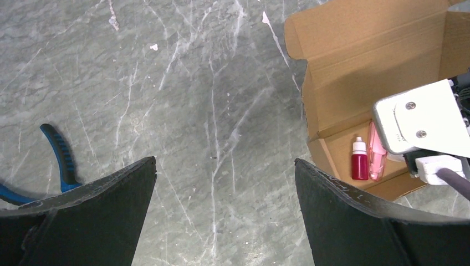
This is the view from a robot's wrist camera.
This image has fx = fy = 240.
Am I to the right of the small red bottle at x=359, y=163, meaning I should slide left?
No.
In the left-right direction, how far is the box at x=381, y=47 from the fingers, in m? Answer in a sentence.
The left/right gap between the gripper fingers and the box at x=381, y=47 measures 0.171 m to the right.
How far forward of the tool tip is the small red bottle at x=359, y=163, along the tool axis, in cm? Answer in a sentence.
Projected onto the approach axis, the distance from the fingertips to the small red bottle at x=359, y=163 comes to 9.4 cm.
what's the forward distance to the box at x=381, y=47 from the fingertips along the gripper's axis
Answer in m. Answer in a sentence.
The approach depth from the fingertips to the box at x=381, y=47 is about 0.167 m.
